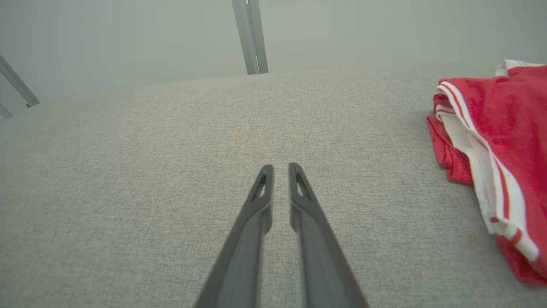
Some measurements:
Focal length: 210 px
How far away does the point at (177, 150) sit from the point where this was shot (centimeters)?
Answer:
23.9 centimeters.
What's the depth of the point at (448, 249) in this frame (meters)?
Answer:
Estimated at 0.138 meters.
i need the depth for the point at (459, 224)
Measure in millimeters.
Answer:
148 millimeters, roughly.
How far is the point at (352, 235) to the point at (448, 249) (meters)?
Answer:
Close to 0.063 meters.
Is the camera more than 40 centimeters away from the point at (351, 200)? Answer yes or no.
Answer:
no
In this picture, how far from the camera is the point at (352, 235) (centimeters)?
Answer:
I'd estimate 15.1 centimeters.
